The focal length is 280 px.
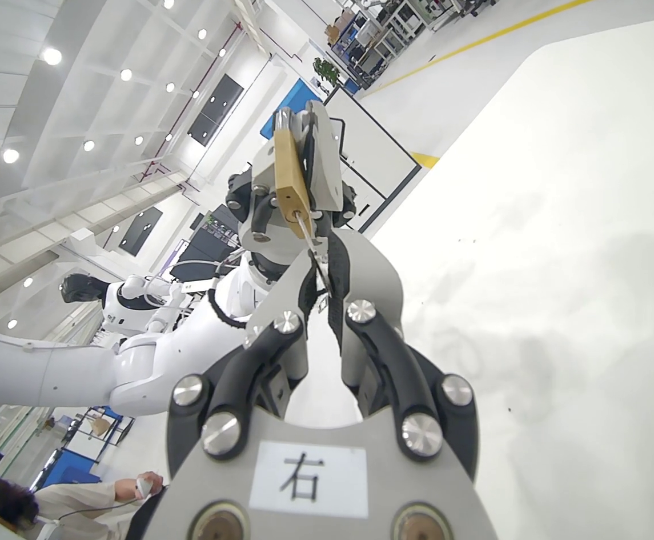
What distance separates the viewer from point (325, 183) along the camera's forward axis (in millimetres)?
132

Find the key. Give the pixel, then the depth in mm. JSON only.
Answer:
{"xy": [304, 228], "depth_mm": 133}

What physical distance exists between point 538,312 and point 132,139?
22.090ft

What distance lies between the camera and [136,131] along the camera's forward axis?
4937mm

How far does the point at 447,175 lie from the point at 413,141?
7.777 ft

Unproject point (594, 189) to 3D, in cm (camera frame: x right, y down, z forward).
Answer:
(25.3, -7.5, 24.4)

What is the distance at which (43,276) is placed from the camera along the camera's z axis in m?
3.933

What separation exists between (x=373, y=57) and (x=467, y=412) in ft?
21.551

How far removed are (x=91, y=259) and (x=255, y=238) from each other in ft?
18.490

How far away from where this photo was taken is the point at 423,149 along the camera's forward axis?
7.388 feet

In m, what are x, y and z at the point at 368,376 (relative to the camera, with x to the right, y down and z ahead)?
(0.014, 0.032, 0.086)

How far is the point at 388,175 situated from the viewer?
2.123 metres

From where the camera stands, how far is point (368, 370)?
0.281 ft

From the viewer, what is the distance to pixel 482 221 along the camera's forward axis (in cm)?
34.3

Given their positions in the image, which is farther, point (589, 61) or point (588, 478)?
point (589, 61)

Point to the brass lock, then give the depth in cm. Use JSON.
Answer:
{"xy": [290, 176], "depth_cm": 11.5}

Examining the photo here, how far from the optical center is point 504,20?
2.278 metres

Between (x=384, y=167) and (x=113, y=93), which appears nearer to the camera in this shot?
(x=384, y=167)

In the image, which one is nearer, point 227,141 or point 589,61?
point 589,61
